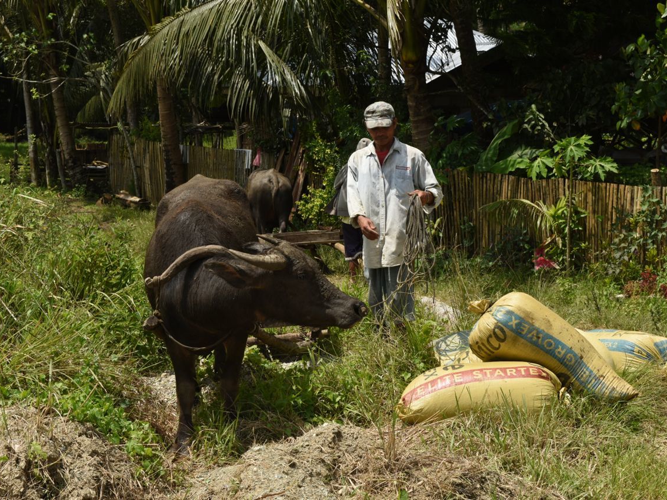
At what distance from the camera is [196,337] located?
456cm

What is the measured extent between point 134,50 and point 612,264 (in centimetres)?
809

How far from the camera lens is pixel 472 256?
938 cm

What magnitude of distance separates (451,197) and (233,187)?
164 inches

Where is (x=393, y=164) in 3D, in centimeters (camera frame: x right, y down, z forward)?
(47, -67, 554)

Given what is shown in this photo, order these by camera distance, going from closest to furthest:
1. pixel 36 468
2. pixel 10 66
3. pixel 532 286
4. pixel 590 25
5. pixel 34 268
pixel 36 468 < pixel 34 268 < pixel 532 286 < pixel 590 25 < pixel 10 66

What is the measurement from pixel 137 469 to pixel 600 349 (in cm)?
319

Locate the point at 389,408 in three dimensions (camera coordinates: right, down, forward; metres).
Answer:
(0.38, 1.07, 4.76)

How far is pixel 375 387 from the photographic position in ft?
16.4

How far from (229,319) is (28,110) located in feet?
56.7

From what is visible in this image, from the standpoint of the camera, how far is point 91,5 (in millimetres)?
22380

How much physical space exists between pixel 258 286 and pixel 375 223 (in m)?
1.55

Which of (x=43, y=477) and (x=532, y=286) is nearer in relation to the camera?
(x=43, y=477)

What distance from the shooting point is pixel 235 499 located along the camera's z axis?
12.4 ft

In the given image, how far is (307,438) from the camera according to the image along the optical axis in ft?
13.9

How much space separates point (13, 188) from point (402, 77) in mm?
6625

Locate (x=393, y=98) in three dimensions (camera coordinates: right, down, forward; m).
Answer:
(0.96, -2.41, 11.23)

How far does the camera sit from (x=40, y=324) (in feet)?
16.1

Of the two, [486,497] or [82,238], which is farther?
[82,238]

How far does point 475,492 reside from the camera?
372 centimetres

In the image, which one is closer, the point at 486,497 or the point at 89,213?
the point at 486,497

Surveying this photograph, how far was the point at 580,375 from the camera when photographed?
4.56 metres

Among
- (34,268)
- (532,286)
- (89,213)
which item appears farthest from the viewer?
(89,213)
